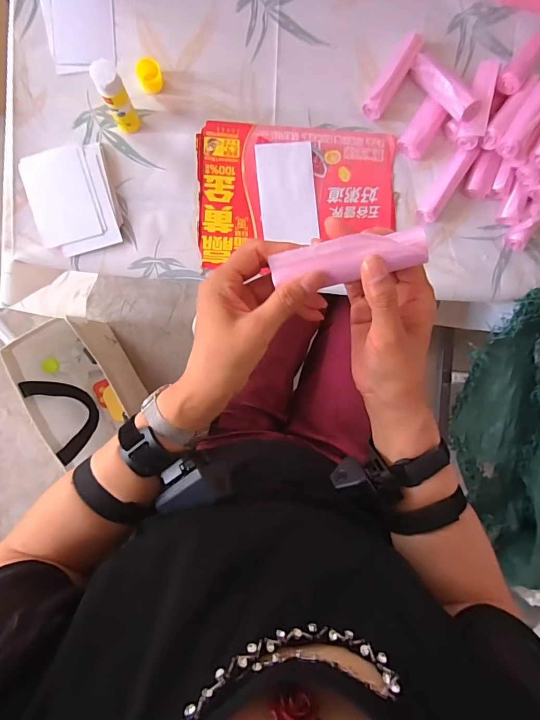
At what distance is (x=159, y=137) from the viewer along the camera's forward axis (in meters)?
0.549

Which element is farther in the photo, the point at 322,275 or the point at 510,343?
the point at 510,343

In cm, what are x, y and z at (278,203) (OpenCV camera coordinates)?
(1.2, -22.2, 56.5)

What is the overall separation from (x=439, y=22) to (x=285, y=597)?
0.756 meters

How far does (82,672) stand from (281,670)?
0.099 meters

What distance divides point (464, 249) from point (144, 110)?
499mm

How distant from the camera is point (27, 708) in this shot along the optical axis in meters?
0.183

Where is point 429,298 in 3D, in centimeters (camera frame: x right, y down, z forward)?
(12.7, -4.9, 31.8)

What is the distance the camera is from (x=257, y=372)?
54.8cm

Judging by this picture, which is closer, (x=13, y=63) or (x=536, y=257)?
(x=13, y=63)

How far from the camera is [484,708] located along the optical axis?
0.218m

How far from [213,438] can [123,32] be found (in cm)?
55.9

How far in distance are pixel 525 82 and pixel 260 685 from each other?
2.368 feet

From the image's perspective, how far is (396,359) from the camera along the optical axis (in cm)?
30.9

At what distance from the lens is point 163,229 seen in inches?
21.78

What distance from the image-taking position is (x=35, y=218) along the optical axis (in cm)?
53.1

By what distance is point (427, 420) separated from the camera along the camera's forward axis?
338mm

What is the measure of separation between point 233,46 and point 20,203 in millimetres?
362

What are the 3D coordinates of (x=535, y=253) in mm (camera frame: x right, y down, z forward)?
(406, -163, 611)

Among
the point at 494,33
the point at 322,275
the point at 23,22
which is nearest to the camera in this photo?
the point at 322,275

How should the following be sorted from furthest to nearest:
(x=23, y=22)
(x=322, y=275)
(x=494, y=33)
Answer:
(x=494, y=33)
(x=23, y=22)
(x=322, y=275)

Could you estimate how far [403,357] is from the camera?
1.016 ft

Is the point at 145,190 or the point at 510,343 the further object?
the point at 510,343
